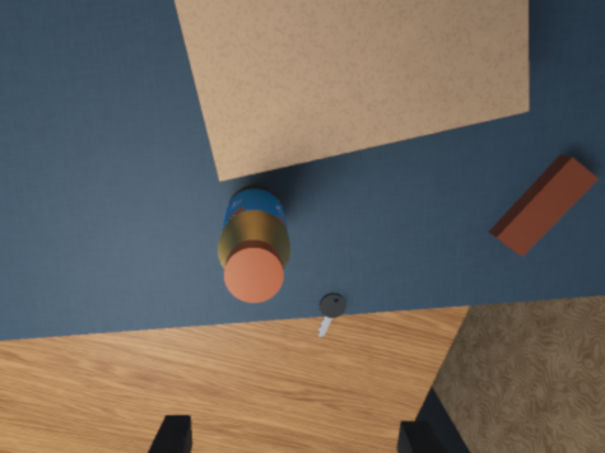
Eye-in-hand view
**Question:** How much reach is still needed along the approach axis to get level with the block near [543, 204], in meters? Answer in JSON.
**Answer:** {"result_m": 0.216}

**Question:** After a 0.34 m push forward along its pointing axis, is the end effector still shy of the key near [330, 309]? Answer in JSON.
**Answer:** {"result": false}

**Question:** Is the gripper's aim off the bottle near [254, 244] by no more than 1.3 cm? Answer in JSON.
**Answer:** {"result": false}

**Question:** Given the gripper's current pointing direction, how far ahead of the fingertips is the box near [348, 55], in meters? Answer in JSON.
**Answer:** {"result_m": 0.171}

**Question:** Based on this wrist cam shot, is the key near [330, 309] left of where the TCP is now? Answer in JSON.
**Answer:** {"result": false}

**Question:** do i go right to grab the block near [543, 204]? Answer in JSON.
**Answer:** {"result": true}

